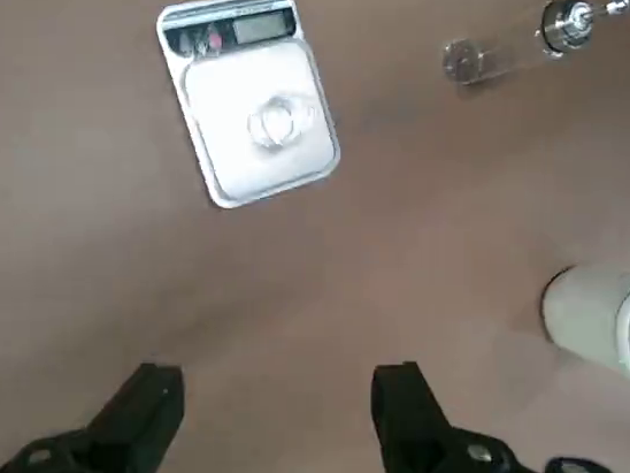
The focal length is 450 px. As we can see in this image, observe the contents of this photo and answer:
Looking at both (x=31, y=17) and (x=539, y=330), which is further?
(x=539, y=330)

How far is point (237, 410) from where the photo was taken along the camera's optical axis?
51.7 cm

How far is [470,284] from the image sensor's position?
63.3 cm

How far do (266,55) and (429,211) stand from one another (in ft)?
0.941

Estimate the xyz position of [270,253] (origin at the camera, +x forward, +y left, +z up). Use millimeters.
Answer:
(513, 51, -20)

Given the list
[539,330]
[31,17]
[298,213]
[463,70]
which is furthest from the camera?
[539,330]

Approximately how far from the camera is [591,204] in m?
0.711

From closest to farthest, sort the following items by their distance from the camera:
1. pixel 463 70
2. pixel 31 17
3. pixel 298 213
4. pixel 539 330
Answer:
pixel 31 17 < pixel 298 213 < pixel 463 70 < pixel 539 330

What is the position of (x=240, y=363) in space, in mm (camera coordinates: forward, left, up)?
(513, 86, -146)

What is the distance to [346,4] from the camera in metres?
0.517

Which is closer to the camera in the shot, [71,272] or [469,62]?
[71,272]

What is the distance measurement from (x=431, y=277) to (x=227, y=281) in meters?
0.278

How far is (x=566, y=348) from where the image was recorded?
682 millimetres

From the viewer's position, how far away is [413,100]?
1.852ft

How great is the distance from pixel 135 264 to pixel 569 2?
50.4 centimetres

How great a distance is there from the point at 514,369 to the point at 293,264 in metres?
0.405

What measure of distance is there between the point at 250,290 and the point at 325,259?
99mm

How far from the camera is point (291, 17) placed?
1.553ft

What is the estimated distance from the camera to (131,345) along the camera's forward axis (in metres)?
0.464

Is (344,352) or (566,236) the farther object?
(566,236)

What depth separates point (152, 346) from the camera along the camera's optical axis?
473 mm

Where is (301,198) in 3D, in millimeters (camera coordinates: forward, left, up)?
(520, 16, 44)

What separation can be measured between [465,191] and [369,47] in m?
0.231
